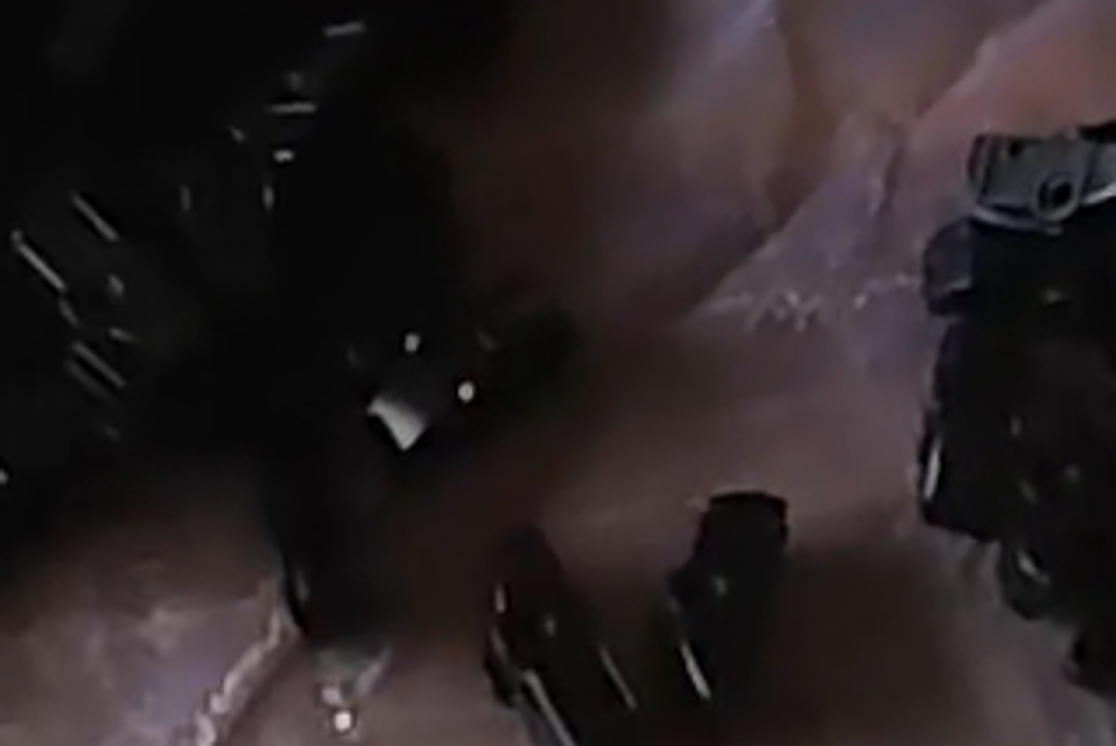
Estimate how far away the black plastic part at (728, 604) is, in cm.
38.2
